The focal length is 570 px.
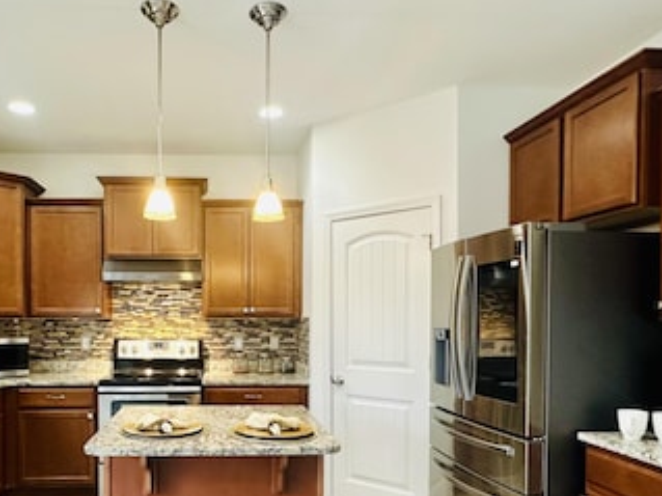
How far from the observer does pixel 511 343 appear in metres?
2.68

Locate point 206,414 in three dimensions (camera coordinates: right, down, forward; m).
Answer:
(-0.63, 0.84, 2.71)

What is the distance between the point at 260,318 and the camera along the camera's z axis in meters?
4.65

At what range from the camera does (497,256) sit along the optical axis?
9.12 ft

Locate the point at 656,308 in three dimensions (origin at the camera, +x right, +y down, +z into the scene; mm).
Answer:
(1342, 285, 2666)

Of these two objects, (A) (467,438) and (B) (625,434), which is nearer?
(B) (625,434)

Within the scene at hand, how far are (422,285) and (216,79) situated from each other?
1.77 m

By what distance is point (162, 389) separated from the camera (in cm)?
384

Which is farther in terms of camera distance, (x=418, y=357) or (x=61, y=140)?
(x=61, y=140)

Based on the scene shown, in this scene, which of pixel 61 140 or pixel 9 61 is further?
pixel 61 140

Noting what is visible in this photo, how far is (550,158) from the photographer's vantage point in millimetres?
3227

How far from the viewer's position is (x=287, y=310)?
4.54 m

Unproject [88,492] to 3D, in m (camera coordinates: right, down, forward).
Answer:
(-1.84, 1.86, 3.84)

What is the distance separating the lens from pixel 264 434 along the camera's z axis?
2214 mm

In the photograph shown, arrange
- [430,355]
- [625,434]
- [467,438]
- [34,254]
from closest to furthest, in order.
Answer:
[625,434] → [467,438] → [430,355] → [34,254]

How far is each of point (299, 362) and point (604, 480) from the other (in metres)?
2.58

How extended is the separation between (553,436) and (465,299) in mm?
739

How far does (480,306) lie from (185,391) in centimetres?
214

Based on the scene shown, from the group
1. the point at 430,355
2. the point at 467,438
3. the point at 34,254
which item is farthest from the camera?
the point at 34,254

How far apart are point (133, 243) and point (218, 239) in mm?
680

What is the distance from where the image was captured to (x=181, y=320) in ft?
15.3

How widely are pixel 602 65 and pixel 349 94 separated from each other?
1365mm

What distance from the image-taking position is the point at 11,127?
4063 mm
